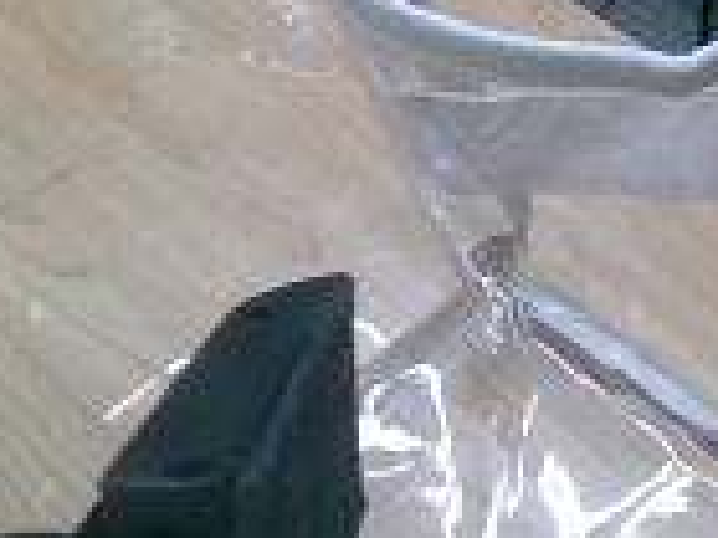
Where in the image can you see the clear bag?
(628, 525)

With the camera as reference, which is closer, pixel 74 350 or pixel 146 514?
pixel 146 514

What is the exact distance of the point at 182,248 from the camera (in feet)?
1.32

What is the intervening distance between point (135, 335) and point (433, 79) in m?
0.19

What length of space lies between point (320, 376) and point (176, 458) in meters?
0.02

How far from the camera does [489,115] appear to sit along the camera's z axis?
0.22 metres

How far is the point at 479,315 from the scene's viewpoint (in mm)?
375

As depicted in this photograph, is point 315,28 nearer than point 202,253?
No

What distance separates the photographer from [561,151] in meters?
0.23

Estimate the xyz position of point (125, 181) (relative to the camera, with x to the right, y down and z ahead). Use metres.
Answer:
(-0.082, -0.032, 0.425)

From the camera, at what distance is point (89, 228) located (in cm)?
41.2

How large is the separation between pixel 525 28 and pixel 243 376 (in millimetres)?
423

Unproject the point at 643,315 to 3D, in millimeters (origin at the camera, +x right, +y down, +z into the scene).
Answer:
(98, 16, 374)

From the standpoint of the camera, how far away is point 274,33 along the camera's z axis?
480 mm

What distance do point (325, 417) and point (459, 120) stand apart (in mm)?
143

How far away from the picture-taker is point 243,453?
0.07 m

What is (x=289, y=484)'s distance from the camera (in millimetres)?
80

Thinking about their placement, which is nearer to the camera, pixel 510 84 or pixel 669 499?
pixel 510 84
